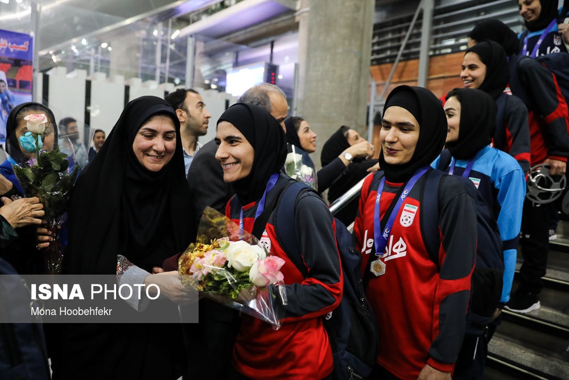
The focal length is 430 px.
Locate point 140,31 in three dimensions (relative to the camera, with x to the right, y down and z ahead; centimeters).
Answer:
(-254, -278, 764)

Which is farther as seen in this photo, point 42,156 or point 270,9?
point 270,9

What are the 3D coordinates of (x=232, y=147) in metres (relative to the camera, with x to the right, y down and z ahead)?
(-0.20, -0.17, 1.71)

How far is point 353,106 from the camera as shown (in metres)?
6.88

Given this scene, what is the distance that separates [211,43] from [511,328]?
6961 millimetres

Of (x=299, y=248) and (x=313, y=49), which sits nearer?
(x=299, y=248)

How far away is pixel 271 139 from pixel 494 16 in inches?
320

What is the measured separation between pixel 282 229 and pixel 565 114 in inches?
104

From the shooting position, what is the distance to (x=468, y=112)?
88.0 inches

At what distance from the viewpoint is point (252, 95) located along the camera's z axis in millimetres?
2730

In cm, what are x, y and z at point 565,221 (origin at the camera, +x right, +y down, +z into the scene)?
(256, 29, 397)

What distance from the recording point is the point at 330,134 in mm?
6848

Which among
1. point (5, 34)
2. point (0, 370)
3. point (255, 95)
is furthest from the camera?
point (5, 34)

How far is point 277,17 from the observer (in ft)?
43.3

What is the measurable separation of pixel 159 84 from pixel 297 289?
6827mm

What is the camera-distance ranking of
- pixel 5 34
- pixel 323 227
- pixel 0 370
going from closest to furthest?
pixel 0 370
pixel 323 227
pixel 5 34

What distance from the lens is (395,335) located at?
1.78 m

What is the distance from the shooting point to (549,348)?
2893 millimetres

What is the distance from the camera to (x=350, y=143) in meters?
4.38

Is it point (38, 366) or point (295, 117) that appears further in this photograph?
point (295, 117)

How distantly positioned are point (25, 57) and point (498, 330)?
5125 mm

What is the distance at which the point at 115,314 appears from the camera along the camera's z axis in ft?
5.70

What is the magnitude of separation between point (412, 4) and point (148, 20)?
7.41m
